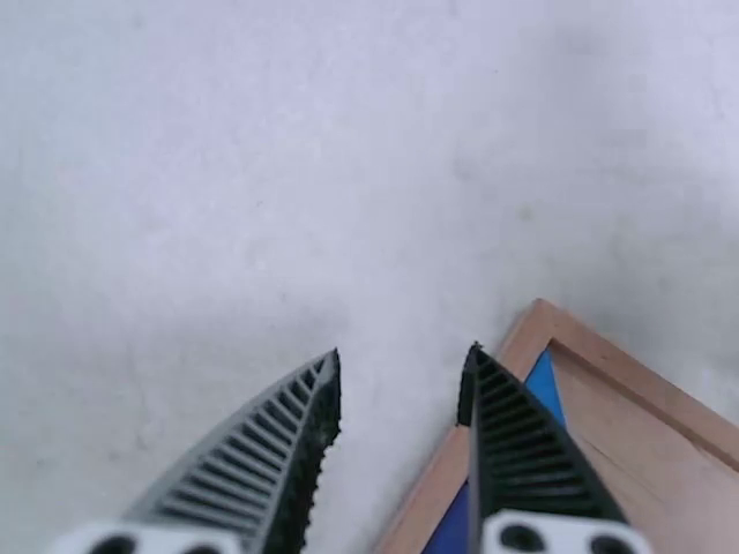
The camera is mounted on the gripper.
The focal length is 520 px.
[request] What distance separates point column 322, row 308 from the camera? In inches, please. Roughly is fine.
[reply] 6 in.
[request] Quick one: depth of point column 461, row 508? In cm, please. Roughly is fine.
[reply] 15 cm.
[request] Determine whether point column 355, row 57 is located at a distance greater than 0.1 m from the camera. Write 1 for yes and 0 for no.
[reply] 1
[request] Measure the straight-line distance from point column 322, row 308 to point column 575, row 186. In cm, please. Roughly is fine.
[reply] 9 cm.
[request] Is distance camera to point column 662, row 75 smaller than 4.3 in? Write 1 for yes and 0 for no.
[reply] 0
